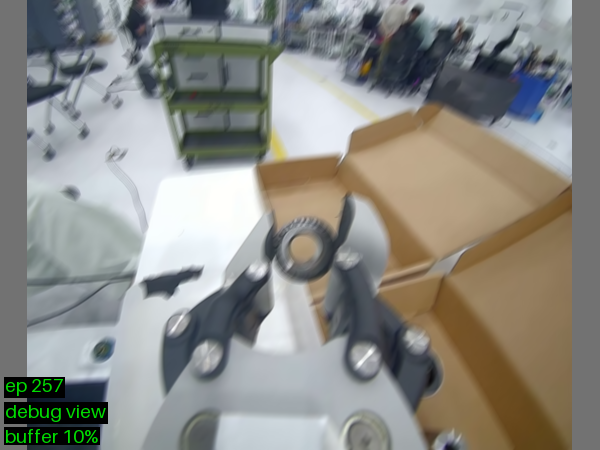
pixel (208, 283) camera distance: 26 cm
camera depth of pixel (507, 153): 35 cm
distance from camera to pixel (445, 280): 29 cm
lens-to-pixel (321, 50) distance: 445 cm
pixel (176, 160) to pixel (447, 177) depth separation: 113 cm
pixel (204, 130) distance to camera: 160 cm
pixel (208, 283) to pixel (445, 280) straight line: 32 cm
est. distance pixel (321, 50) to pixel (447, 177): 564 cm
